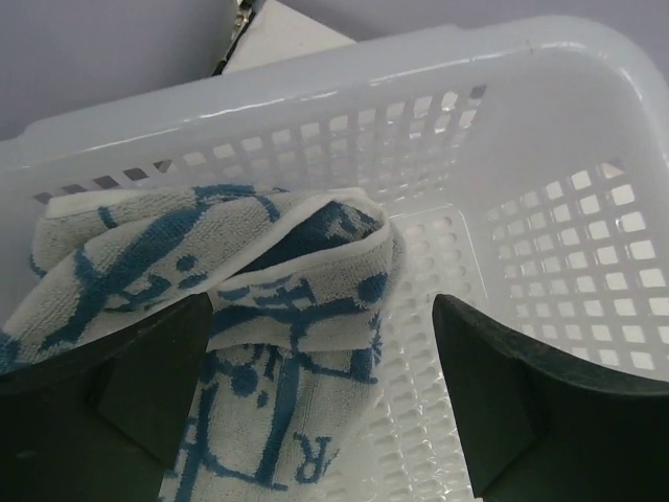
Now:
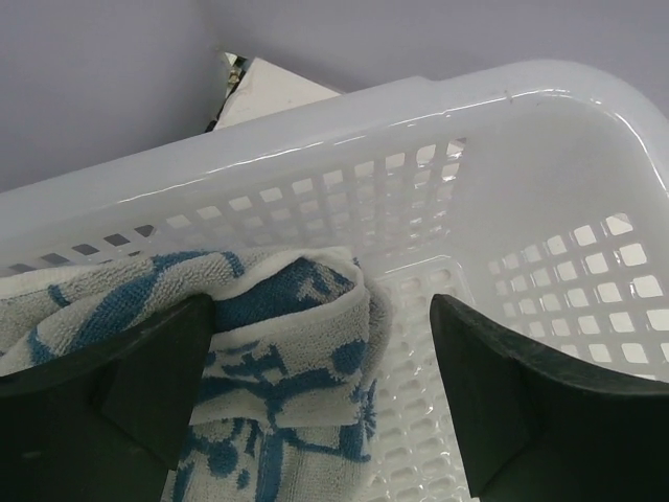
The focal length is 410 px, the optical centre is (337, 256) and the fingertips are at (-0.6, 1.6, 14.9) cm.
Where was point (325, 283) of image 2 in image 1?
[352, 222]
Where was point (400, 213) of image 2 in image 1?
[417, 158]
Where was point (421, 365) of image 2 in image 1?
[422, 303]
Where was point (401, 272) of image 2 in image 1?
[408, 218]
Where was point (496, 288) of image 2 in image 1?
[493, 233]
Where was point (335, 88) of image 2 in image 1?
[347, 34]
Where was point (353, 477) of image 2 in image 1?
[363, 397]
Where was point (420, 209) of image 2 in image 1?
[434, 155]
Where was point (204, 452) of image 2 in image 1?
[227, 374]
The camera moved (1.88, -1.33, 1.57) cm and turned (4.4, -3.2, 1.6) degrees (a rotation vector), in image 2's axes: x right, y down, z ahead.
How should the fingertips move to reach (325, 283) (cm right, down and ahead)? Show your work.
Same point in image 1: (352, 222)
Lens distortion: small
With the camera's turn undone = (352, 222) rotated by (-4.4, 3.2, -1.6) degrees = (374, 253)
Shift in x = 374 - 325 = 49 px
Pixels from centre = 374 - 337 = 37 px
Depth = (focal length · move right - pixels from centre · move ahead) / shift = (410 · 1.88 - 37 · 1.57) / 49 = (770.8 - 58.09) / 49 = 712.71 / 49 = 14.5 cm
Right of the camera = (x - centre x) · depth / focal length = (325 - 337) · 14.5 / 410 = -0.4 cm
Down from the camera = (y - centre y) · depth / focal length = (283 - 256) · 14.5 / 410 = 1.0 cm
Offset = (right, down, depth) - fingertips = (-0.4, 1.0, 14.5) - (-0.6, 1.6, 14.9) = (0.2, -0.6, -0.4) cm
Between the fingers? yes
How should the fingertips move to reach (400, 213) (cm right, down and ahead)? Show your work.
Same point in image 1: (417, 158)
Lens distortion: small
With the camera's turn undone = (417, 158) rotated by (-4.4, 3.2, -1.6) degrees = (437, 187)
Shift in x = 437 - 400 = 37 px
Pixels from centre = 437 - 337 = 100 px
Depth = (focal length · move right - pixels from centre · move ahead) / shift = (410 · 1.88 - 100 · 1.57) / 37 = (770.8 - 157) / 37 = 613.8 / 37 = 16.6 cm
Right of the camera = (x - centre x) · depth / focal length = (400 - 337) · 16.6 / 410 = 2.6 cm
Down from the camera = (y - centre y) · depth / focal length = (213 - 256) · 16.6 / 410 = -1.7 cm
Offset = (right, down, depth) - fingertips = (2.6, -1.7, 16.6) - (-0.6, 1.6, 14.9) = (3.2, -3.3, 1.7) cm
Between the fingers? no
